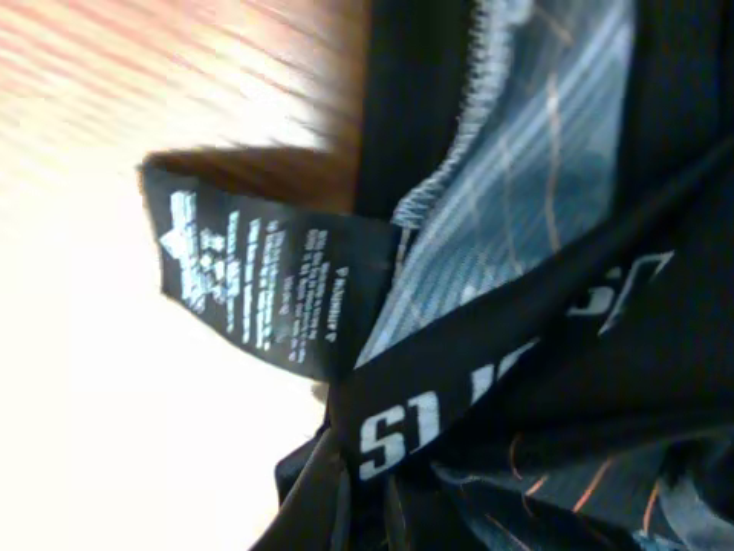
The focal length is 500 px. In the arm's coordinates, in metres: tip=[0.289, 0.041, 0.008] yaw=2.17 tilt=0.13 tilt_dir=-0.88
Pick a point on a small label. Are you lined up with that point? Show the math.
Small label: at (276, 268)
Spot straight below the gripper: (374, 381)
Gap right in the image ≈ -0.019 m
Gap up in the image ≈ 0.030 m
Image right, in the arm's axes = (cos(yaw), sin(yaw)) = (cos(2.17), sin(2.17)) = (-0.564, 0.826)
Image up, in the arm's axes = (-sin(yaw), cos(yaw)) = (-0.826, -0.564)
Move = gap right × image right + gap up × image up = -0.019 × (-0.564, 0.826) + 0.030 × (-0.826, -0.564) = (-0.014, -0.033) m
Goal = tip + move = (0.289, 0.041) + (-0.014, -0.033) = (0.275, 0.008) m
Length of the move = √((-0.014)² + (-0.033)²) = 0.036 m
Lined up (within 0.02 m)? 0.036 ≥ 0.02, so no
